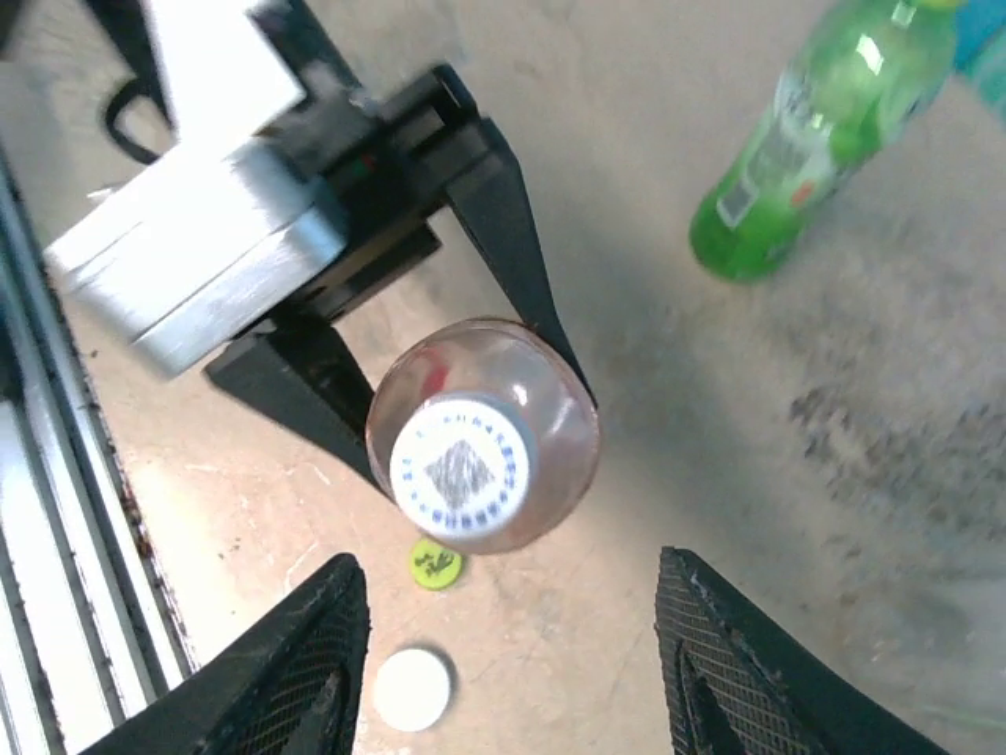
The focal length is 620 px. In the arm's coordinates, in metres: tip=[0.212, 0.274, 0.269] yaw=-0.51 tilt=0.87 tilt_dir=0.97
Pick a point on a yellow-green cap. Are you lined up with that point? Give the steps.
Yellow-green cap: pixel (436, 563)
Where the gripper would land if lowered straight down: (465, 608)
Error right in the picture ≈ -0.018 m
Error up in the picture ≈ 0.023 m
Picture right, in the arm's axes = (cos(yaw), sin(yaw)) = (cos(-0.51), sin(-0.51)) = (0.873, -0.488)
Picture up, in the arm's axes = (-sin(yaw), cos(yaw)) = (0.488, 0.873)
Move = error right × picture right + error up × picture up = -0.018 × (0.873, -0.488) + 0.023 × (0.488, 0.873) = (-0.004, 0.029) m
Goal = tip + move = (0.212, 0.274) + (-0.004, 0.029) = (0.208, 0.303) m
Distance to move = √((-0.004)² + 0.029²) = 0.029 m
Lined up (within 0.02 m)? 0.029 ≥ 0.02, so no
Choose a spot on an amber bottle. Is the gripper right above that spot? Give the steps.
Amber bottle: pixel (558, 422)
Where the gripper would land if lowered straight down: (465, 608)
Error right in the picture ≈ 0.016 m
Error up in the picture ≈ 0.042 m
Picture right, in the arm's axes = (cos(yaw), sin(yaw)) = (cos(-0.51), sin(-0.51)) = (0.873, -0.488)
Picture up, in the arm's axes = (-sin(yaw), cos(yaw)) = (0.488, 0.873)
Move = error right × picture right + error up × picture up = 0.016 × (0.873, -0.488) + 0.042 × (0.488, 0.873) = (0.034, 0.029) m
Goal = tip + move = (0.212, 0.274) + (0.034, 0.029) = (0.246, 0.303) m
Distance to move = √(0.034² + 0.029²) = 0.045 m
Lined up (within 0.02 m)? 0.045 ≥ 0.02, so no
